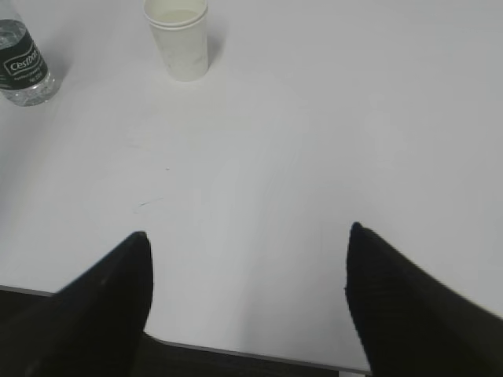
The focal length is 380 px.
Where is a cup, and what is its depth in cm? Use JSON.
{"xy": [179, 35], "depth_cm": 42.0}
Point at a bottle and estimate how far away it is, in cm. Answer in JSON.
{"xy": [23, 66], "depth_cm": 40.9}
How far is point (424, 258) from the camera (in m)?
0.35
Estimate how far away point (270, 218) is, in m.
0.37
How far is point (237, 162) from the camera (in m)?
0.41
